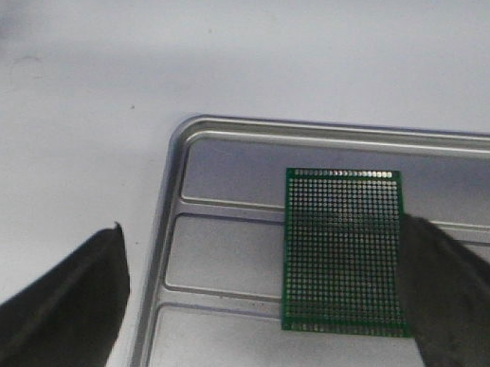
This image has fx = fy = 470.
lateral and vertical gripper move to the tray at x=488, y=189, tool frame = 11.8 centimeters to the right; 4.3 centimeters down
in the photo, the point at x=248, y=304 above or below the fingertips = below
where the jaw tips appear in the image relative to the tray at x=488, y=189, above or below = below
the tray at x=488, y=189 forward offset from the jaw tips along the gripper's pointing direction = 12.0 centimeters
